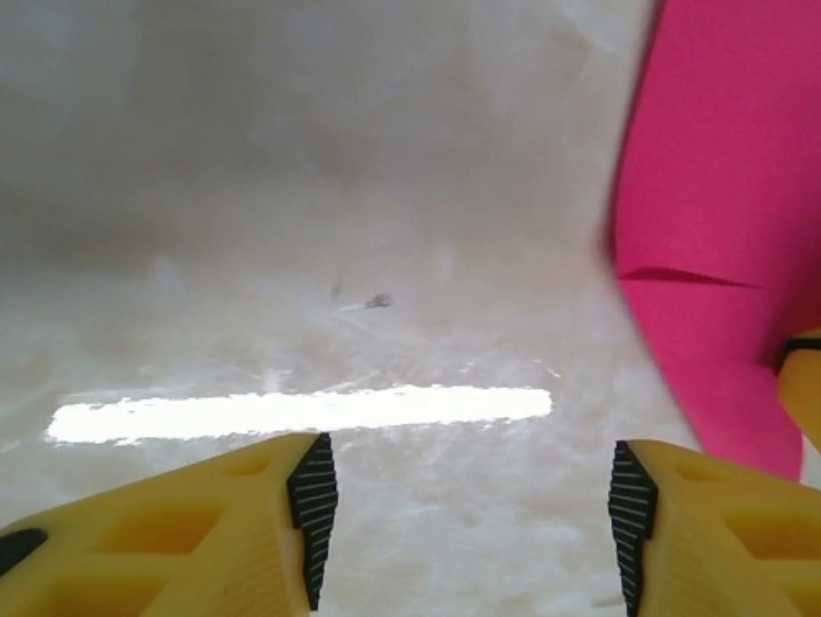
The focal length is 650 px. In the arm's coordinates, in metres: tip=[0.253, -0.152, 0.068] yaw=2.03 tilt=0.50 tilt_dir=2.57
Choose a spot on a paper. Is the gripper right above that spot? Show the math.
Paper: at (800, 20)
Going straight down, the gripper lands at: (363, 337)
Offset right in the image ~ 0.120 m
Offset up in the image ~ 0.073 m
Image right, in the arm's axes = (cos(yaw), sin(yaw)) = (cos(2.03), sin(2.03)) = (-0.443, 0.896)
Image up, in the arm's axes = (-sin(yaw), cos(yaw)) = (-0.896, -0.443)
Move = offset right * image right + offset up * image up = 0.120 * (-0.443, 0.896) + 0.073 * (-0.896, -0.443) = (-0.119, 0.075) m
Target = tip + move = (0.253, -0.152) + (-0.119, 0.075) = (0.134, -0.077) m
Length of the move = sqrt((-0.119)**2 + 0.075**2) = 0.141 m
Lined up (within 0.02 m)? 0.141 >= 0.02, so no
